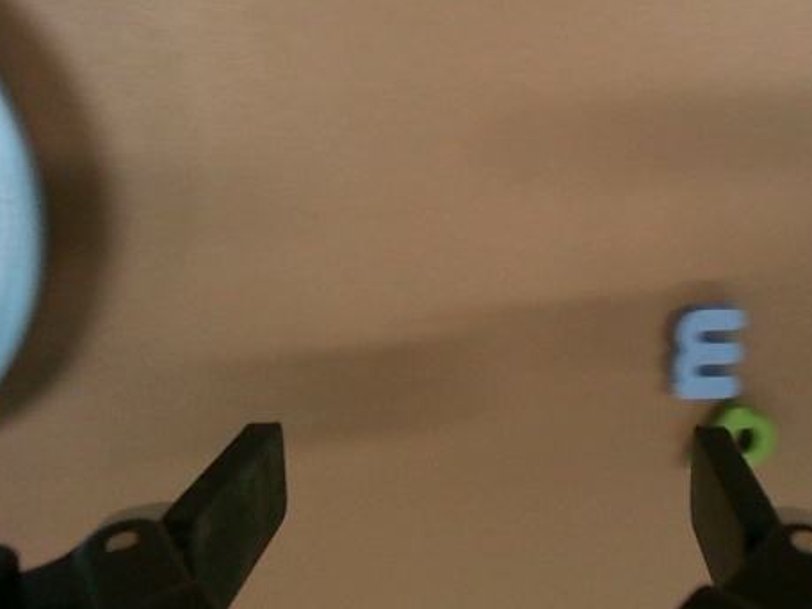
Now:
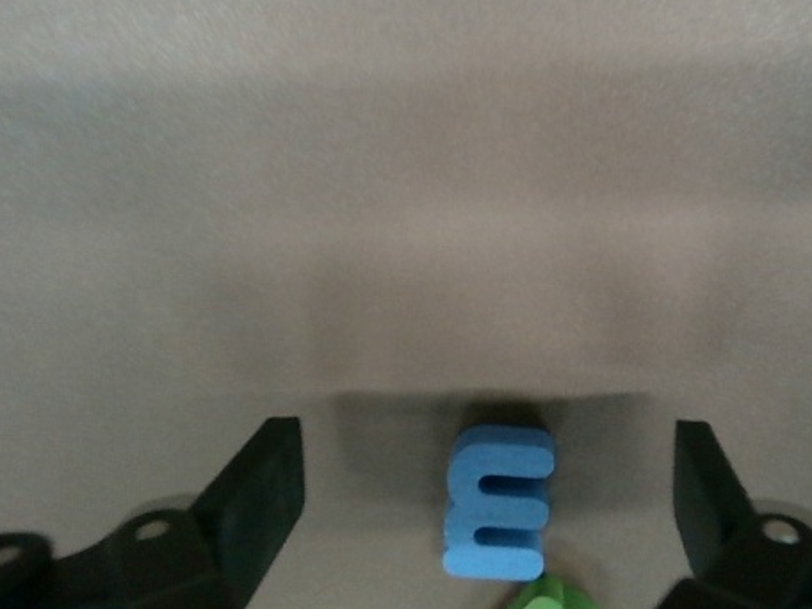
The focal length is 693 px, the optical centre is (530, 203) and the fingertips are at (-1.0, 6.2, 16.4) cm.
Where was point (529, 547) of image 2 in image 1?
[729, 375]
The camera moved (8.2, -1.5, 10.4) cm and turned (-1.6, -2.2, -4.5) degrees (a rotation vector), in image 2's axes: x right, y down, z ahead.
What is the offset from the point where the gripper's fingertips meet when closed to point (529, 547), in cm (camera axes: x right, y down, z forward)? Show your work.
Match in image 1: (729, 375)
Lens distortion: small
With the camera's turn undone = (729, 375) rotated by (1.6, 2.2, 4.5) degrees = (743, 373)
Parallax in x = 743 - 529 = 214 px
Pixels from centre = 743 - 530 = 213 px
Depth = (focal length × move right - pixels from centre × move ahead) / parallax = (693 × 8.2 - 213 × 10.4) / 214 = (5682.6 - 2215.2) / 214 = 3467.4 / 214 = 16.2 cm
Right of the camera = (x - centre x) × depth / focal length = (529 - 530) × 16.2 / 693 = 0.0 cm
Down from the camera = (y - centre y) × depth / focal length = (547 - 203) × 16.2 / 693 = 8.0 cm
From the fingertips = (right, down, depth) - fingertips = (0.0, 8.0, 16.2) - (-1.0, 6.2, 16.4) = (1.0, 1.8, -0.2) cm
Is that point where the fingertips would close? no
